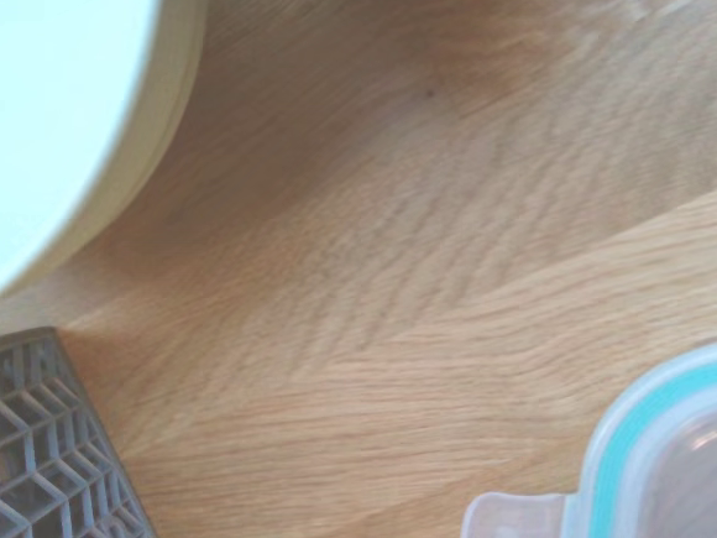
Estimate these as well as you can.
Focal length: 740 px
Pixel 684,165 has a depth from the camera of 216 millimetres.
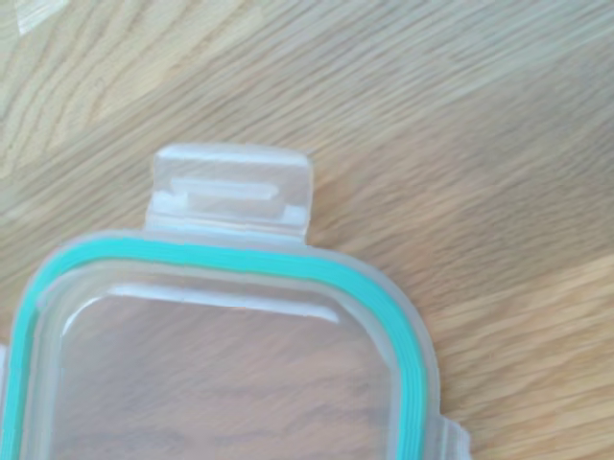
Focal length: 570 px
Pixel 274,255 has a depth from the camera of 171 millimetres.
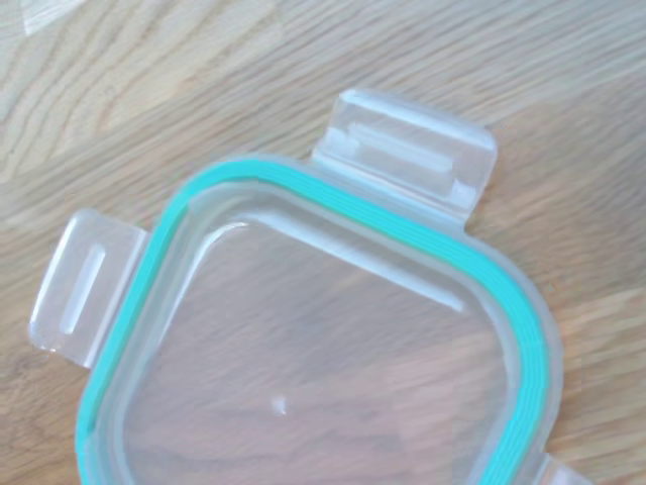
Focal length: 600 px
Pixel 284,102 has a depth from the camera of 186 millimetres.
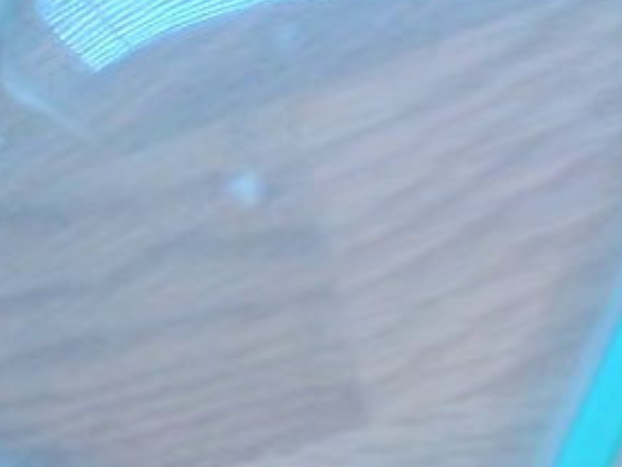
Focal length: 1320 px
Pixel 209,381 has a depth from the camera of 197 millimetres.
